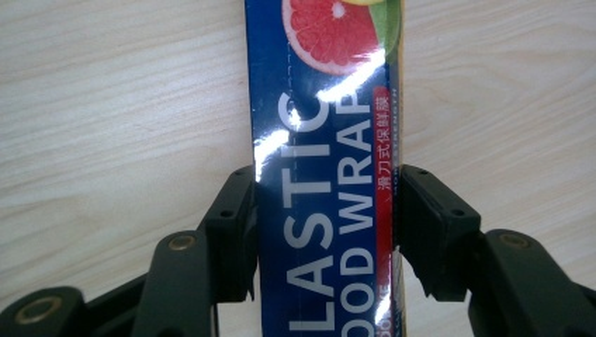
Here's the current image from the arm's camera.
- What is the true 3D distance from the surface at 567,294 to the surface at 279,253 (inches)?
- Roughly 2.4 inches in a straight line.
- How far away does the surface at 454,194 sit from the point where this was shot (inches)?
- It's 3.1 inches away.
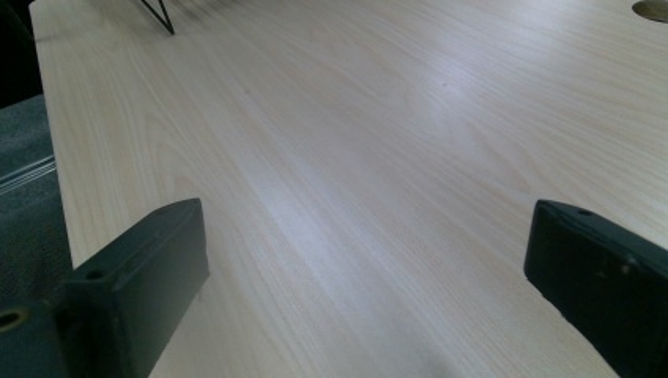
- What is the true 3D distance from the surface at 363,238 to the surface at 544,237 (inches)?
- Roughly 4.5 inches in a straight line.
- How far away does the surface at 446,352 sit from the point where this was shot (inches)?
- It's 5.9 inches away.
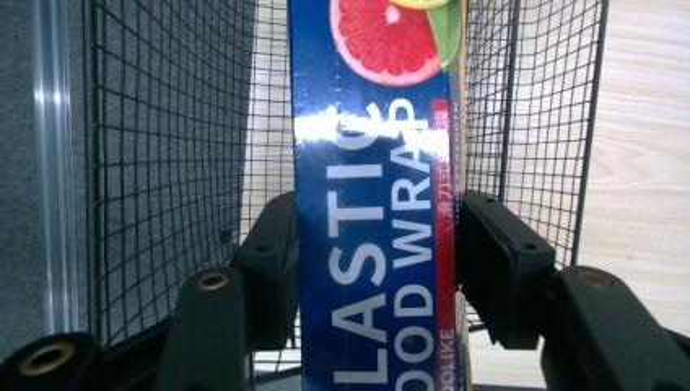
- What is the true 3D distance from the surface at 61,87 to the surface at 306,181 (inches)?
- Roughly 49.2 inches in a straight line.
- How far away does the surface at 638,62 sit from the point where this was shot (inches)?
- It's 13.7 inches away.
